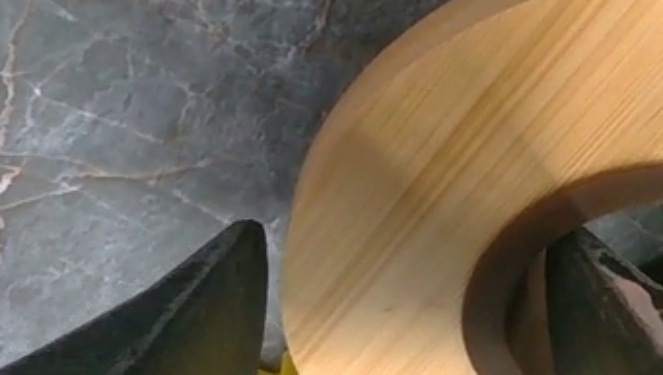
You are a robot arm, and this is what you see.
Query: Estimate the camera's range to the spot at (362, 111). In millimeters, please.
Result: around 117 millimeters
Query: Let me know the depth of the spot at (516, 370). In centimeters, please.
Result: around 14.4 centimeters
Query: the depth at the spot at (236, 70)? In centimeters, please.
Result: around 14.3 centimeters
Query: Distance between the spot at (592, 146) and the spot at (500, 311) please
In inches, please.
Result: around 1.3 inches
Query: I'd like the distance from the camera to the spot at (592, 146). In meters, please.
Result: around 0.116 meters
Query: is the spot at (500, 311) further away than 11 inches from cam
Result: no
